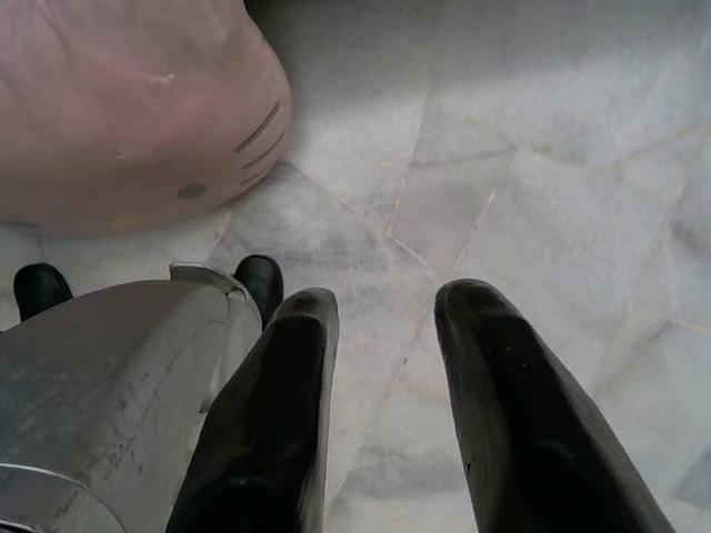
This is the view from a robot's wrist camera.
For the floor at pixel (x=534, y=154) and pixel (x=238, y=376), how much farther from the camera is the first? Answer: Roughly 54.1 centimetres.
Along the viewing direction, how far away is pixel (x=164, y=149)? Answer: 36.3 centimetres.
Camera-to-pixel (x=114, y=360) range? Answer: Pixel (x=114, y=360) sits about 13.8 centimetres away.
